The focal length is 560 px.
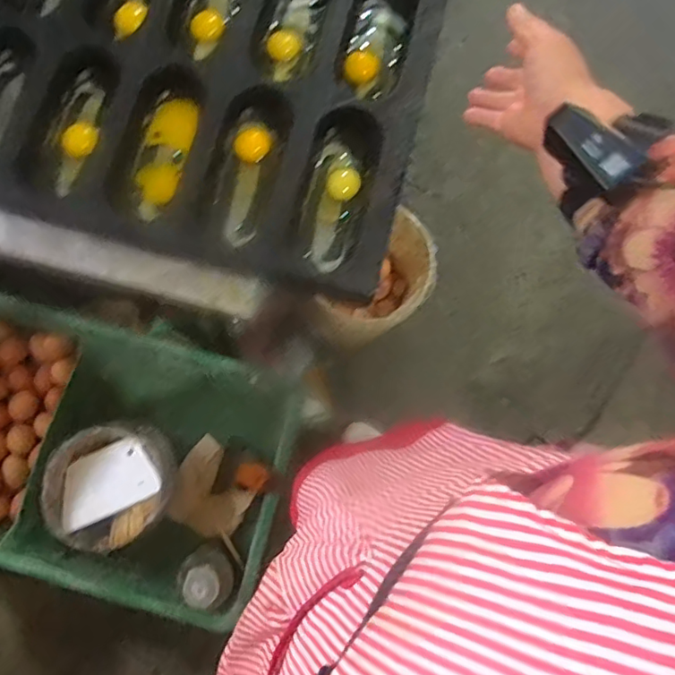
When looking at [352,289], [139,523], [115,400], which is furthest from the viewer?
[115,400]

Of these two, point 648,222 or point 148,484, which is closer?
point 648,222

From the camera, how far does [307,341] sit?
134.0cm

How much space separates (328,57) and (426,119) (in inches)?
34.94

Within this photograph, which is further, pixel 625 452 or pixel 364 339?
pixel 364 339

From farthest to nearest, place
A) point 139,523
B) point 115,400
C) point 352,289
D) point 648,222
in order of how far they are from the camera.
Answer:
point 115,400
point 139,523
point 352,289
point 648,222

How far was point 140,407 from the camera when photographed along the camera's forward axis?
0.870m

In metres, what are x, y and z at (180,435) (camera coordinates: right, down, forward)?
(-0.260, 0.162, 0.893)

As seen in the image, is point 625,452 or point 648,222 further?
point 648,222

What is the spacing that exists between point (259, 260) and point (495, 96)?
270 mm

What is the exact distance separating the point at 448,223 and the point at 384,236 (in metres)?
0.984

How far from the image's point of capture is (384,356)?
1.287 metres

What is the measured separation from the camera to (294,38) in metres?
0.639

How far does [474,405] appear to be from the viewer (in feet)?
4.098

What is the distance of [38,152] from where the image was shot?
1.837ft

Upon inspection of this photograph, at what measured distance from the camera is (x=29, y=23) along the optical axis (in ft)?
1.922

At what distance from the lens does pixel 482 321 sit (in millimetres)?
1534

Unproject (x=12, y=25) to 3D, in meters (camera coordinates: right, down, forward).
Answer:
(-0.356, -0.343, 0.580)

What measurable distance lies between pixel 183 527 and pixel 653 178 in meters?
0.724

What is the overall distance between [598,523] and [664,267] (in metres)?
0.229

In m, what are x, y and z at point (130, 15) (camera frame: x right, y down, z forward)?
(-0.239, -0.370, 0.626)

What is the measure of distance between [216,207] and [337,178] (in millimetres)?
132

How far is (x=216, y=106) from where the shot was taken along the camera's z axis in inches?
23.62
